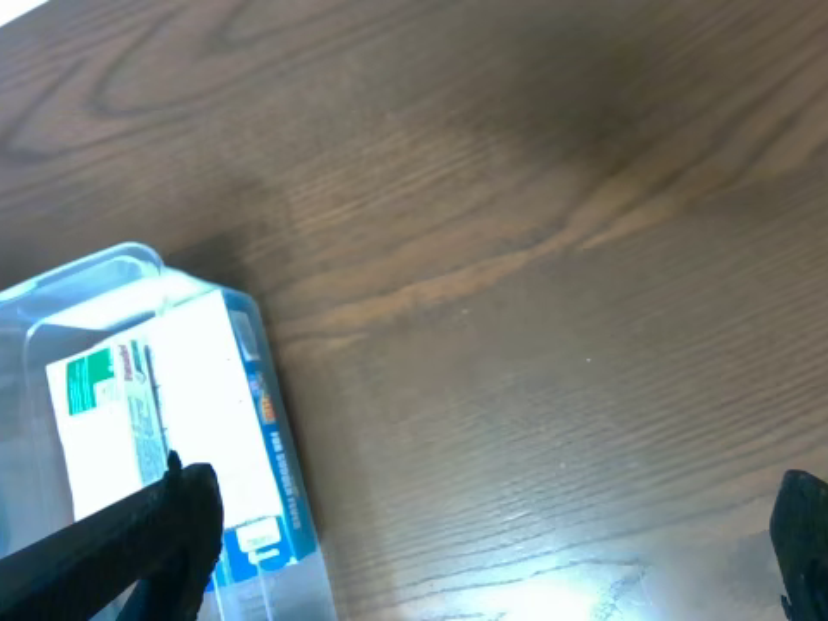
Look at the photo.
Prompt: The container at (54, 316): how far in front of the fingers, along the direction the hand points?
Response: The container lies ahead of the gripper tips, along the gripper axis, by 21.5 cm.

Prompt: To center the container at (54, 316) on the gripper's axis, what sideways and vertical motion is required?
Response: In the gripper's frame, pointing the fingers straight at the container at (54, 316) calls for a shift of 25.5 cm left and 6.6 cm down.

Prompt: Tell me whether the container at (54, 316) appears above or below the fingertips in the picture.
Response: The container at (54, 316) appears above the fingertips in the picture.

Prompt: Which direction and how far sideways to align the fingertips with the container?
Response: I need to move sideways to line up with the container, and the move is 25.5 cm left.

